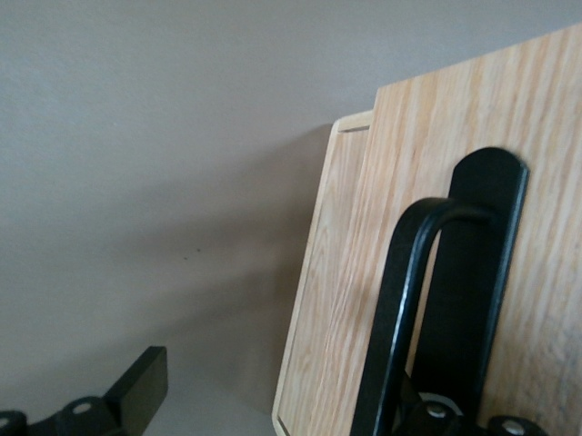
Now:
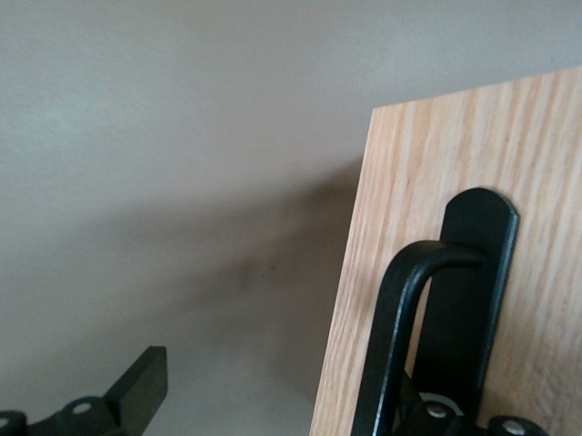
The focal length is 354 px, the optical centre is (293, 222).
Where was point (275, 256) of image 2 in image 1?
[198, 238]
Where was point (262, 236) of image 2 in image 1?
[183, 215]
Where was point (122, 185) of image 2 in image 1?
[13, 147]
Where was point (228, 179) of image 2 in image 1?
[143, 149]
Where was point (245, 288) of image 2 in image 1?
[164, 272]
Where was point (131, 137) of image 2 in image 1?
[24, 93]
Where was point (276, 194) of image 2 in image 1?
[200, 170]
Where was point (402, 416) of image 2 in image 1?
on the gripper
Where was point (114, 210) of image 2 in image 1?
[2, 174]
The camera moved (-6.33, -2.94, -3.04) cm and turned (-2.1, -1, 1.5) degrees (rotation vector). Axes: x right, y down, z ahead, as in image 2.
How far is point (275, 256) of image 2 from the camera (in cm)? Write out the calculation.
Match in image 1: (198, 238)
Lens distortion: small
Without the rotation = (198, 238) rotated by (2.1, 1, -1.5) degrees = (205, 227)
Shift in x = 205 - 275 = -70 px
Pixels from centre = 205 - 293 = -88 px
Depth = (focal length * move right - pixels from centre * move ahead) / shift = (354 * (-6.33) - (-88) * (-3.04)) / (-70) = (-2240.82 - 267.52) / (-70) = -2508.34 / (-70) = 35.8 cm
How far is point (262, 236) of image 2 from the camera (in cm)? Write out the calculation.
Match in image 1: (183, 215)
Lens distortion: small
Without the rotation = (183, 215) rotated by (2.1, 1, -1.5) degrees = (189, 205)
Shift in x = 189 - 262 = -73 px
Pixels from centre = 189 - 293 = -104 px
Depth = (focal length * move right - pixels from centre * move ahead) / shift = (354 * (-6.33) - (-104) * (-3.04)) / (-73) = (-2240.82 - 316.16) / (-73) = -2556.98 / (-73) = 35.0 cm
